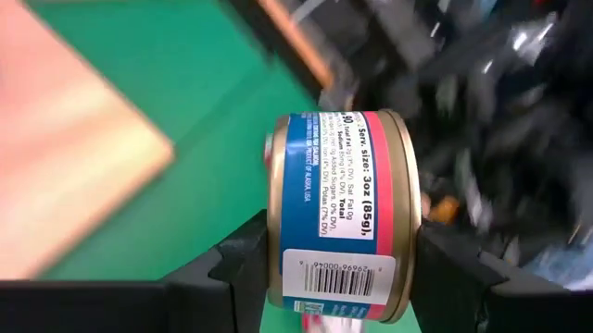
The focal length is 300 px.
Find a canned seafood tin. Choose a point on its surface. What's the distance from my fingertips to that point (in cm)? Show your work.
Where the fingertips would meet: at (327, 221), depth ≈ 11.0 cm
Canned seafood tin: at (345, 189), depth ≈ 8.4 cm
Forward = object depth - fingertip depth = 8.4 - 11.0 = -2.6 cm
Right of the fingertips ≈ 0.3 cm
Down from the fingertips ≈ -1.4 cm
Straight-line distance = √(forward² + right² + down²) = √((-2.6)² + 0.3² + (-1.4)²) = 3.0 cm
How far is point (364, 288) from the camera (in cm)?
8.8
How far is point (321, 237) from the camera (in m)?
0.083
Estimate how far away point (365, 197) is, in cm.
8.4
